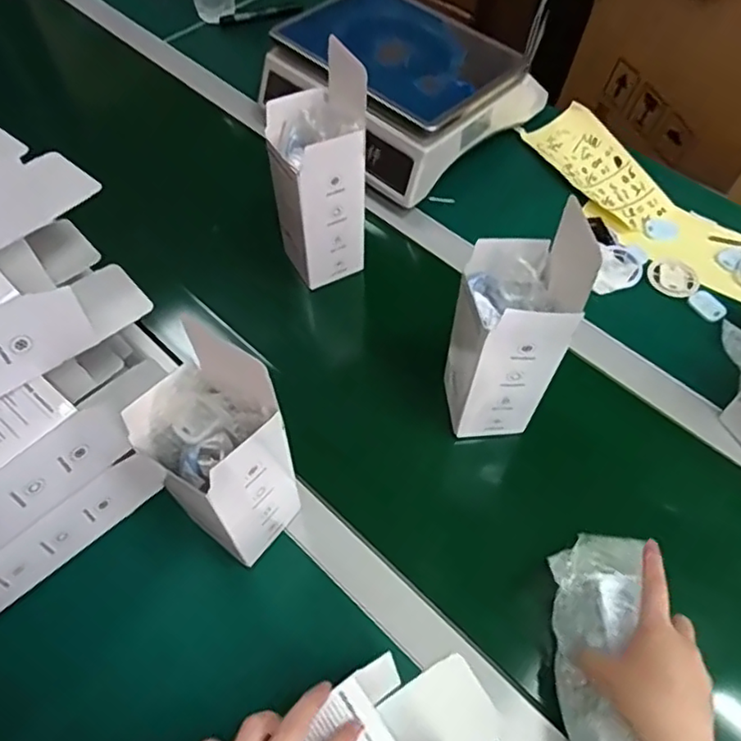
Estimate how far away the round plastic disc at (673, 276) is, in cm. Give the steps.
Endpoints: (647, 279), (698, 279)
Real size ~ 5.9 cm
Apparent size = 698 - 647 = 51 px
Focal length ~ 610 px
Depth = focal length * real size / apparent size = 610 * 5.9 / 51 = 70.6 cm
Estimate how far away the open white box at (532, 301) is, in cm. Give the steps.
Endpoints: (571, 195), (488, 436)
Real size ~ 22.2 cm
Apparent size = sqrt((571 - 488)**2 + (436 - 195)**2) = 255 px
Depth = focal length * real size / apparent size = 610 * 22.2 / 255 = 53.1 cm
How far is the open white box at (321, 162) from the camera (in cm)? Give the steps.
Endpoints: (331, 34), (328, 285)
Real size ~ 25.8 cm
Apparent size = sqrt((331 - 328)**2 + (285 - 34)**2) = 251 px
Depth = focal length * real size / apparent size = 610 * 25.8 / 251 = 62.7 cm
